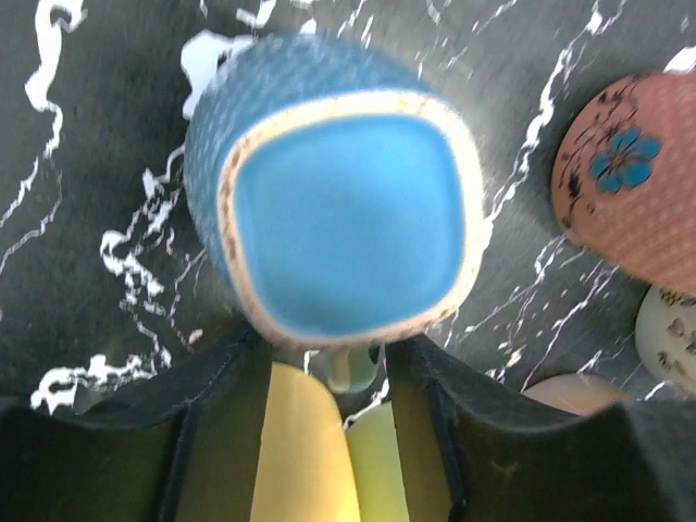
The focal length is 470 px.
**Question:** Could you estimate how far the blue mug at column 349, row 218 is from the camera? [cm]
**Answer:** approximately 8.6 centimeters

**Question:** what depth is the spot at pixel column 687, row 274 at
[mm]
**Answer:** approximately 156 millimeters

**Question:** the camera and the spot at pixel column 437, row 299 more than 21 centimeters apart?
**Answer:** no

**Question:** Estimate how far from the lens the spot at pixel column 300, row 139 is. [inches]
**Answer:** approximately 3.1 inches

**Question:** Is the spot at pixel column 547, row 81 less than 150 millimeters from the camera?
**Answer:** no

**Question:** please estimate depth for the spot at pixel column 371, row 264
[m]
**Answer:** approximately 0.090 meters

